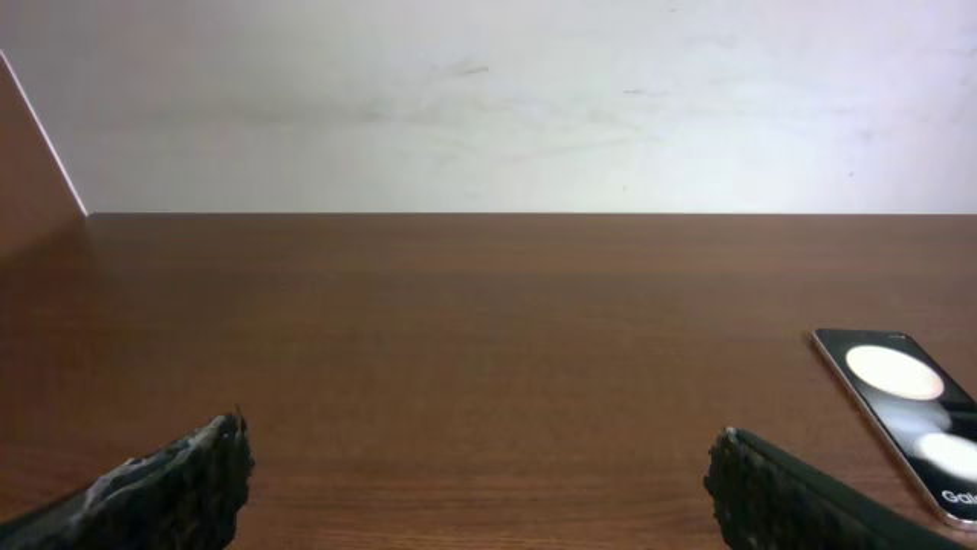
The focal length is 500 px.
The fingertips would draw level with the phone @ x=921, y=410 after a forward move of 7.1 inches.
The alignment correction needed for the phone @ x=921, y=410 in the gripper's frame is 11.2 inches to the right and 5.8 inches down.
